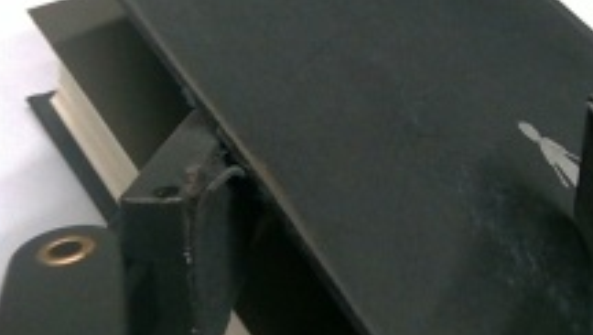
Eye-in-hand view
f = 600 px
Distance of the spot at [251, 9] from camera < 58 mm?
no
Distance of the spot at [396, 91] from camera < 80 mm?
no
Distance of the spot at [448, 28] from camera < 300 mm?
yes
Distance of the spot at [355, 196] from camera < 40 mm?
no
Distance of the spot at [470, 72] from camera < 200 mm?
yes
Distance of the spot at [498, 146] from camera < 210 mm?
yes
